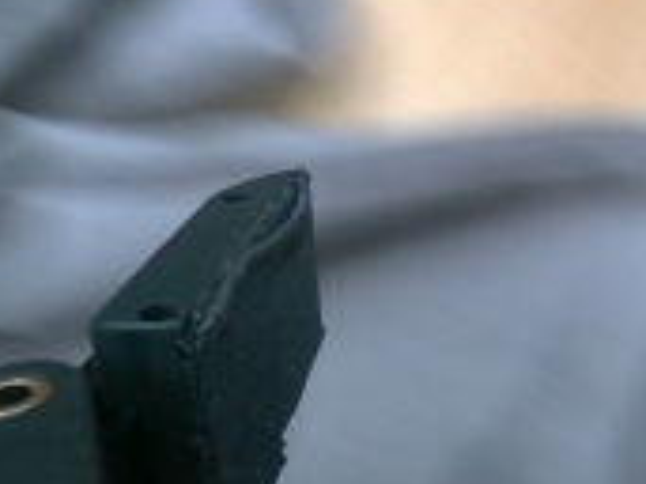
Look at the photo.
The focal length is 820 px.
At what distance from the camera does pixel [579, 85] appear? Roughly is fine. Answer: The camera sees pixel [579, 85] at a depth of 0.19 m.
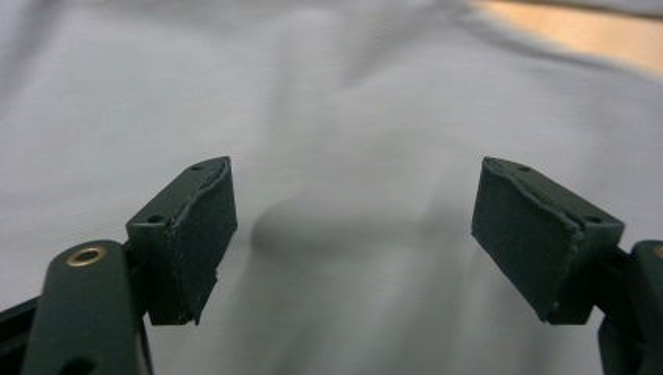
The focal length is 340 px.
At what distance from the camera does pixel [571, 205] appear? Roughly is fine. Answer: The camera sees pixel [571, 205] at a depth of 0.08 m.
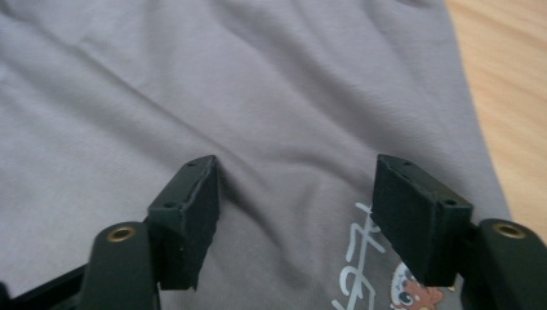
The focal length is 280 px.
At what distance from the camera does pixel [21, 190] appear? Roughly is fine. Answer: The camera sees pixel [21, 190] at a depth of 0.10 m.
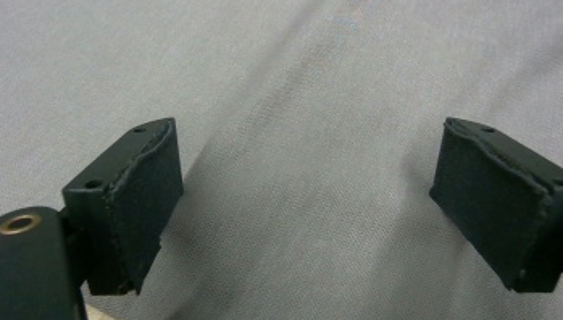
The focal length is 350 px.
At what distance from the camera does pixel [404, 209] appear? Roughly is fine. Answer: The camera sees pixel [404, 209] at a depth of 0.14 m.
